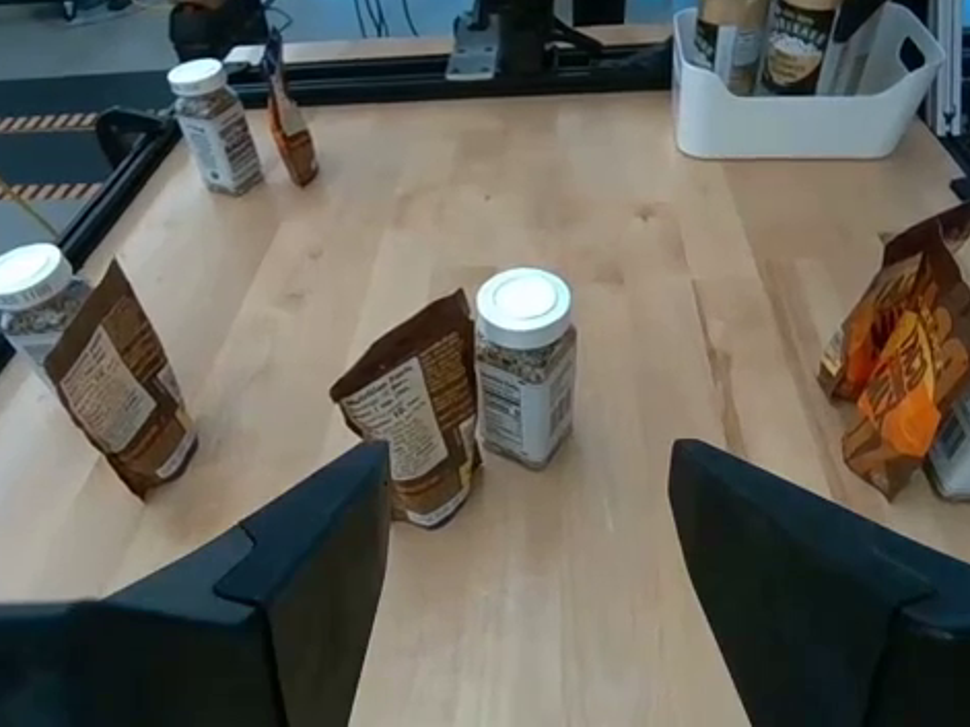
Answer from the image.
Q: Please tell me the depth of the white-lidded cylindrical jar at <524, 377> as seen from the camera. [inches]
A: 12.6 inches
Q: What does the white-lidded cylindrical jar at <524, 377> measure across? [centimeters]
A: 5.0 centimeters
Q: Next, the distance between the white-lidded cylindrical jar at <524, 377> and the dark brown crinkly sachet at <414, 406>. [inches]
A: 2.1 inches
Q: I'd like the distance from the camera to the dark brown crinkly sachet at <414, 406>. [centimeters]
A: 30.6 centimeters
